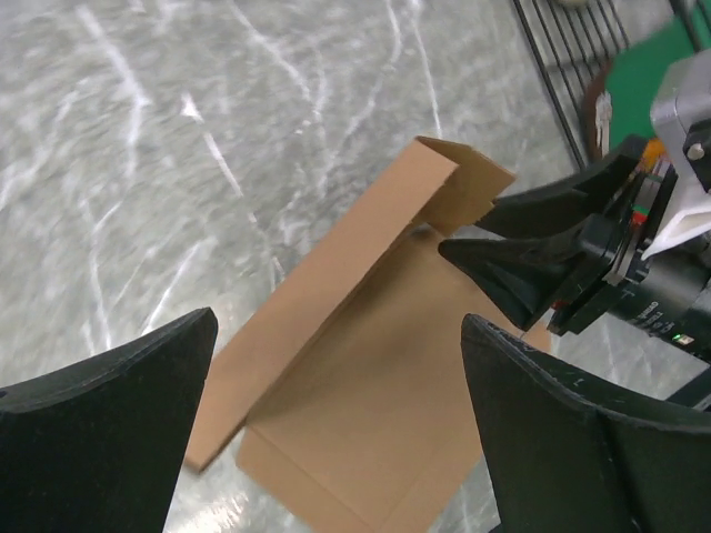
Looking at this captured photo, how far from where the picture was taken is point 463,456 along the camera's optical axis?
34.6cm

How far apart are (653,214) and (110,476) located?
9.05 inches

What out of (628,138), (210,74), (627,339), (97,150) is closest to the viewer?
(628,138)

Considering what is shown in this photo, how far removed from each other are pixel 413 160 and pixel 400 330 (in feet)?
0.54

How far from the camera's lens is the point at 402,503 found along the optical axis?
334 millimetres

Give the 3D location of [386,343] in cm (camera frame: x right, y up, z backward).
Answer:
(2.6, -6.0, -35.2)

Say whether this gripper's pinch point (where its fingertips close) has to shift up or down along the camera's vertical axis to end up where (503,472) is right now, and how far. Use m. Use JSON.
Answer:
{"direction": "down", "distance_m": 0.032}

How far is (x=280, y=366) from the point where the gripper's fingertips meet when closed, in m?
0.06

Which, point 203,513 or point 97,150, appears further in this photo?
point 97,150

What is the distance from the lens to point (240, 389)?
7.74 inches

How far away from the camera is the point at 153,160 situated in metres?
0.35

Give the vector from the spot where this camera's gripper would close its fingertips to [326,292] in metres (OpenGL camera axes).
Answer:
(-0.008, 0.006, -0.062)

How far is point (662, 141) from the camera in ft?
0.56

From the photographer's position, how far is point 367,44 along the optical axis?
1.287 ft

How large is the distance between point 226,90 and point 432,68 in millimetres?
187

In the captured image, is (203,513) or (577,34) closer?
(203,513)

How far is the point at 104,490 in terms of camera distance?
3.33 inches

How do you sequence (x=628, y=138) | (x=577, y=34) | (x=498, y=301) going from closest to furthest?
(x=628, y=138), (x=498, y=301), (x=577, y=34)

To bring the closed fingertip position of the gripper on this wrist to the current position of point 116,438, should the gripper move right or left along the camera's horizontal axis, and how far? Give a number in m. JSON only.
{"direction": "left", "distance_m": 0.043}

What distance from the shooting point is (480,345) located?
0.12 meters

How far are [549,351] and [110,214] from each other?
375mm

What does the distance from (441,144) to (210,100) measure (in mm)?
218

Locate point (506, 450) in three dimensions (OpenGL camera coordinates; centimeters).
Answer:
(3.7, -4.4, -10.4)

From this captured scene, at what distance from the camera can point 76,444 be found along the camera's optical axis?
0.07m

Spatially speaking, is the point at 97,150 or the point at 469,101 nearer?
the point at 97,150

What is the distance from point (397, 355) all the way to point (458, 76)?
26.2 cm

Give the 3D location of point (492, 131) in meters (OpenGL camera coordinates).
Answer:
(0.128, 0.127, -0.399)
